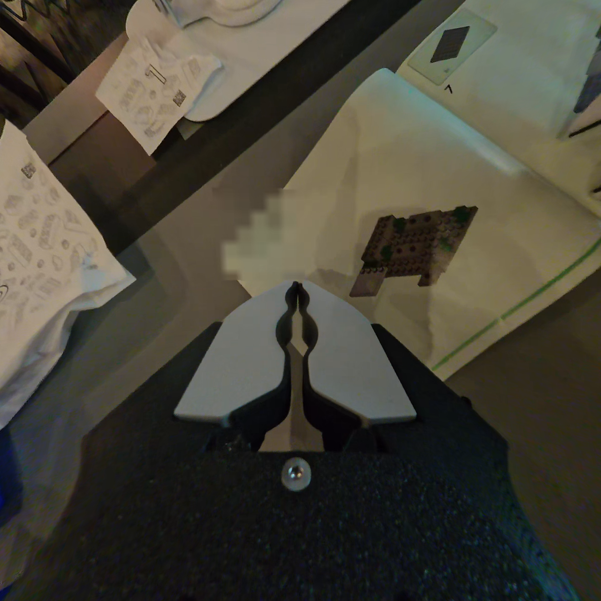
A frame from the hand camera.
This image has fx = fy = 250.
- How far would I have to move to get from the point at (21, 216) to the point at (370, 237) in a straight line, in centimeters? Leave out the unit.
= 30.1
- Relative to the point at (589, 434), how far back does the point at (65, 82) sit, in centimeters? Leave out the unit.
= 111.7
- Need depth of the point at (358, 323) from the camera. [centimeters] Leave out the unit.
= 9.6
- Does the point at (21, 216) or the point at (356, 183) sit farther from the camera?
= point at (21, 216)
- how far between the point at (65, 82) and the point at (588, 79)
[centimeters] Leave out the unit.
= 199.0
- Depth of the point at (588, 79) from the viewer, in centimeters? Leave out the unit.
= 15.9
